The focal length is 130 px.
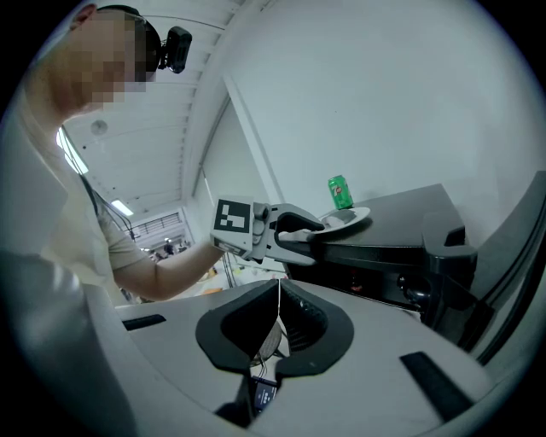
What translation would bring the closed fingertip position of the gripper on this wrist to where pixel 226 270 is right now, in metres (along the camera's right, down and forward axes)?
(-0.981, 0.961, 2.161)

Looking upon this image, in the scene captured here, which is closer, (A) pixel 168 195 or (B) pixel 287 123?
(B) pixel 287 123

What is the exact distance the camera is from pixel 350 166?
47.6 cm

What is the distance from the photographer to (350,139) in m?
0.44

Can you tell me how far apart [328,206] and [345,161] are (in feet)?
0.74

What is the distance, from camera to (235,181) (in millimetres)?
1532

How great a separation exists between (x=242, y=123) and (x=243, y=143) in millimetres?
407

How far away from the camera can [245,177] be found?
4.444 feet

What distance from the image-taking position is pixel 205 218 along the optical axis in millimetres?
3118

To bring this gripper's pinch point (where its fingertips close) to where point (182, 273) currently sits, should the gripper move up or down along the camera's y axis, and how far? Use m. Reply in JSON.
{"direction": "down", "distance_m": 0.079}

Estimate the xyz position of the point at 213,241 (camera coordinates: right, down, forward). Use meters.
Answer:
(-0.096, 0.036, 0.179)

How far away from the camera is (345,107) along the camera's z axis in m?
0.40

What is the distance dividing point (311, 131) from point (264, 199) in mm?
780

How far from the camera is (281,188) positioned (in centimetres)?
78.3

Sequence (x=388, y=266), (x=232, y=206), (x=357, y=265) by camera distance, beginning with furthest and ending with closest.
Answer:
1. (x=232, y=206)
2. (x=357, y=265)
3. (x=388, y=266)

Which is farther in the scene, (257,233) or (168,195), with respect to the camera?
(168,195)

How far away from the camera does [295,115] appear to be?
56.0cm

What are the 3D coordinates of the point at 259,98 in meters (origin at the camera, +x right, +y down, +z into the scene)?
(-0.121, -0.782, 0.665)

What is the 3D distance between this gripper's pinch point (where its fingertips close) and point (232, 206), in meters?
0.12

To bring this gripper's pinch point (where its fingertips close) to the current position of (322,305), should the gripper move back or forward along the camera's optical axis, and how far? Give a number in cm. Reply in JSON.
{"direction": "back", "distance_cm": 3.7}

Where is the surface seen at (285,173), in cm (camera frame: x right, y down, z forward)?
(4.3, -25.6, 73.1)

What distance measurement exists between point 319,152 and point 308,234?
45.1 cm

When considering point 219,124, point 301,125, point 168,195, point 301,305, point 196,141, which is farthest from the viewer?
point 168,195

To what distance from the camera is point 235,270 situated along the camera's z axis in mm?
2073

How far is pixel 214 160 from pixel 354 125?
1.99 metres

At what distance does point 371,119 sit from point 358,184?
26.4 centimetres

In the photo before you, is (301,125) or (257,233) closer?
(257,233)
